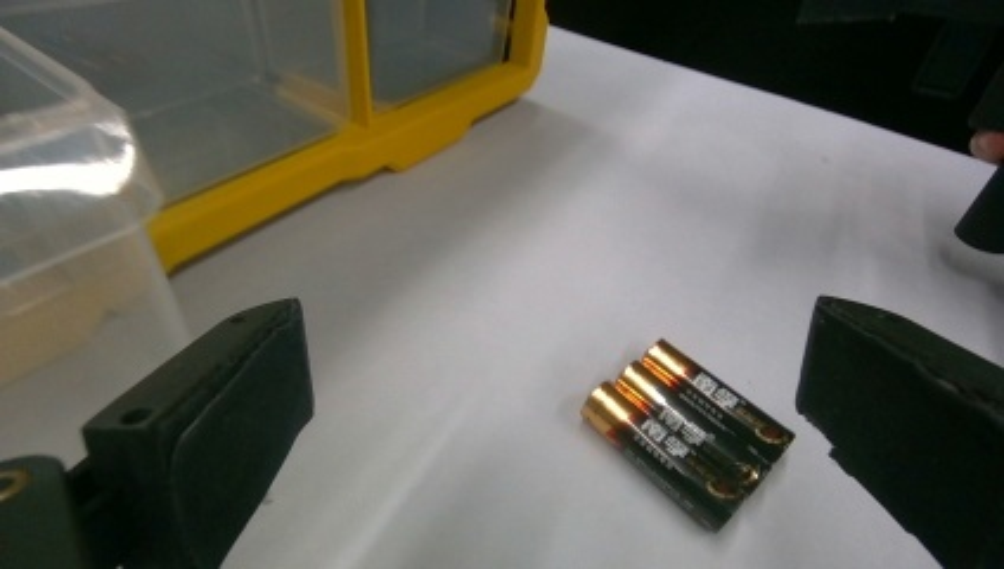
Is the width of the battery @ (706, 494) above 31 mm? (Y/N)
N
